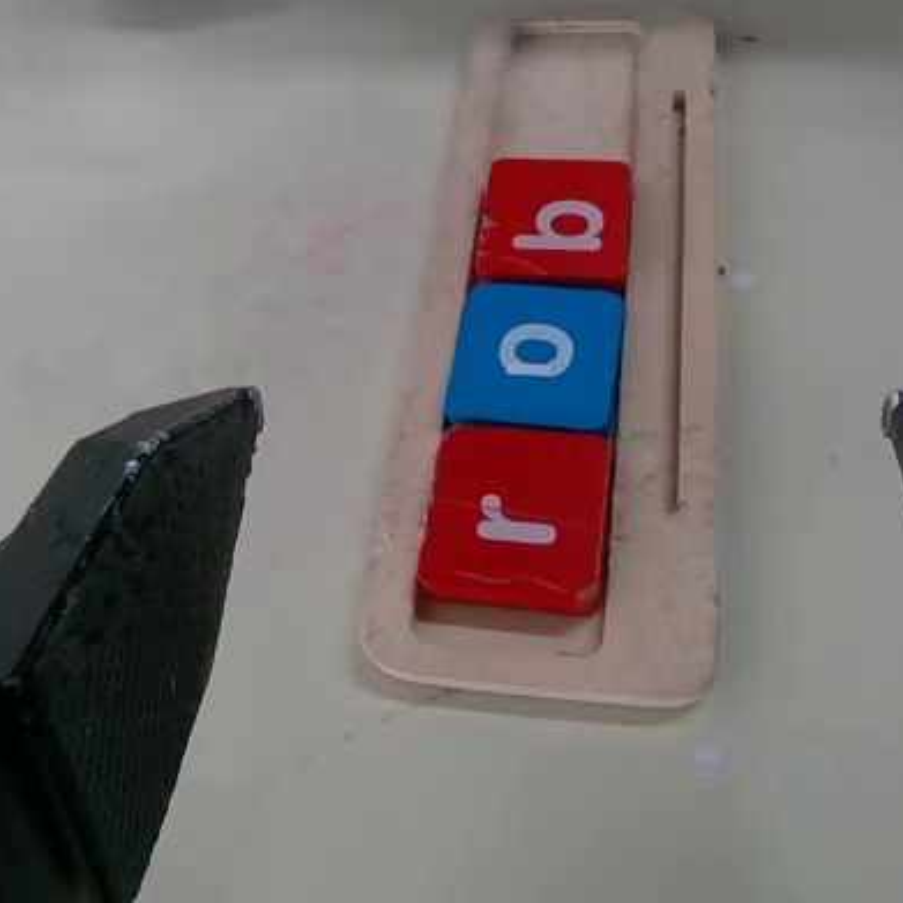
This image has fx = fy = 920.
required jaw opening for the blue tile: 3.1 cm
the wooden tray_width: 6.0 cm
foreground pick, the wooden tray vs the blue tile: the blue tile
